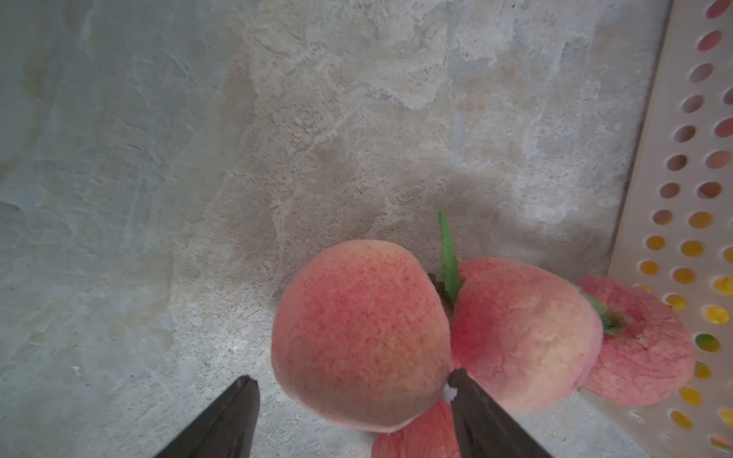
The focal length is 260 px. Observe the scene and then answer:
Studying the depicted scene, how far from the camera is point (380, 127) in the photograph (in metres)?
0.131

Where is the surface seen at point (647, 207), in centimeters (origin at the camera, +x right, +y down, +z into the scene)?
(17.7, -1.7, 15.7)

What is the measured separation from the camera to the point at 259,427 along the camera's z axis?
0.473 ft

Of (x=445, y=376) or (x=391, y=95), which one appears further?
(x=391, y=95)

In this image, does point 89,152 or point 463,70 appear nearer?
point 89,152

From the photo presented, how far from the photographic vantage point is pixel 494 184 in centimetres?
15.0

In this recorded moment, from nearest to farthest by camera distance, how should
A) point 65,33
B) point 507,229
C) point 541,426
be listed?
point 65,33 < point 507,229 < point 541,426

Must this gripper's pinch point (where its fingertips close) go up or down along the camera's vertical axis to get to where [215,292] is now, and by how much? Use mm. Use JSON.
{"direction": "up", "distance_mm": 25}

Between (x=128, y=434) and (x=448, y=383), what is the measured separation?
0.157m

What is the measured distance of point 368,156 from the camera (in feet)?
0.433

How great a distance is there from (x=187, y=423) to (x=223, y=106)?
0.488 ft

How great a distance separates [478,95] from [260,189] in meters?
0.124

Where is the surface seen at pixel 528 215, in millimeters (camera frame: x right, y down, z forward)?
(106, -13, 158)

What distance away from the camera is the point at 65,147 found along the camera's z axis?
0.344ft

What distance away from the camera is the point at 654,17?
0.500 feet

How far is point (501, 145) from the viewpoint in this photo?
0.147m

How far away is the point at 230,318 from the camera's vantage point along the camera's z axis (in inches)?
5.06

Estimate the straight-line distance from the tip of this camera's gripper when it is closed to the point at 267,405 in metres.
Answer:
0.078

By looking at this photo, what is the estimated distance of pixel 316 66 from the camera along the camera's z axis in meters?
0.120

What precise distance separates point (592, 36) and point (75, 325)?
0.302 m

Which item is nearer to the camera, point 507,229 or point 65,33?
point 65,33

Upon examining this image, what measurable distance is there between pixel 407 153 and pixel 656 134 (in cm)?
15.4

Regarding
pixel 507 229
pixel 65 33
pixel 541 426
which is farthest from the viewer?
pixel 541 426

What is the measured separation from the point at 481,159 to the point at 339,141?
3.21 inches

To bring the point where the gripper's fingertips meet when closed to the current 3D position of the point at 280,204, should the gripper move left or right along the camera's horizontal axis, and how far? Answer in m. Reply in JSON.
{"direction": "left", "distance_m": 0.039}

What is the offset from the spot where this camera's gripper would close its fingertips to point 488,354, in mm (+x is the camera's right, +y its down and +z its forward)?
(51, -7, 6)

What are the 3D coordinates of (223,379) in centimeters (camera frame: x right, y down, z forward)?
(-6.9, 6.8, 13.2)
